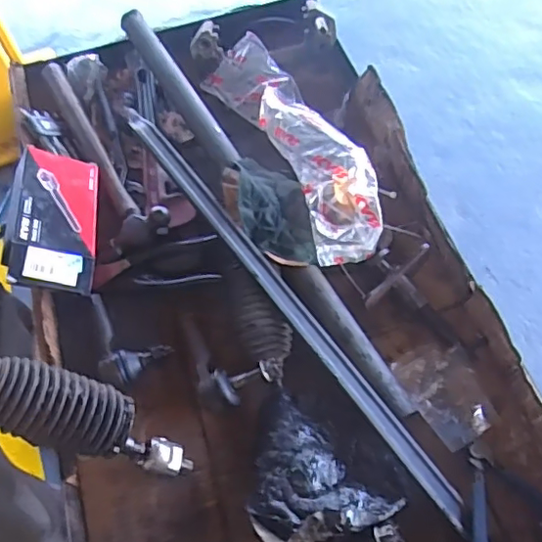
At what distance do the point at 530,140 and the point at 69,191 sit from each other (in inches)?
63.40

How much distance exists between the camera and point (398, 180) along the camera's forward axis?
2.326 feet

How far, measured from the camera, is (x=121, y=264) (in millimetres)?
650

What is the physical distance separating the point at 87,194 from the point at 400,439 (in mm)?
448

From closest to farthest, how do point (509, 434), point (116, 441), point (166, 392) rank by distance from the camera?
point (116, 441) → point (509, 434) → point (166, 392)

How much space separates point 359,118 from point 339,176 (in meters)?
0.164

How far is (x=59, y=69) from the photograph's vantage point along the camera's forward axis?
0.827m

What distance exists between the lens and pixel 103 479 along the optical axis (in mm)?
566

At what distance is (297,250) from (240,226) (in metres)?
0.069

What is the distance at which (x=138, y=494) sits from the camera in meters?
0.562

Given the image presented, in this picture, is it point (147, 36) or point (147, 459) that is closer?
point (147, 459)

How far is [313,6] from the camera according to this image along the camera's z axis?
2.654 ft

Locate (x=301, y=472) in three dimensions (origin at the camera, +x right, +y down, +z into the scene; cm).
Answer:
(2.8, 18.2, 51.6)

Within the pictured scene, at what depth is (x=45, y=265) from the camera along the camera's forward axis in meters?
0.598

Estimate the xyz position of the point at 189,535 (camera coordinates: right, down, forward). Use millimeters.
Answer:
(-77, 251, 540)

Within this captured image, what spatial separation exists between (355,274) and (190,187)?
8.42 inches

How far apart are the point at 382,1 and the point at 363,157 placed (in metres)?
1.801

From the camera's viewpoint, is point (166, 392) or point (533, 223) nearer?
point (166, 392)

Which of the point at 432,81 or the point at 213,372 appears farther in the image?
the point at 432,81

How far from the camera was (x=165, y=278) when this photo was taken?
66.3cm

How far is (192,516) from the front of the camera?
0.547m

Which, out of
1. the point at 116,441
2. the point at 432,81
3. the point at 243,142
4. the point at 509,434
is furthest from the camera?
the point at 432,81

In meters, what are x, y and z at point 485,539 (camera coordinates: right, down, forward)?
(0.186, 0.233, 0.494)
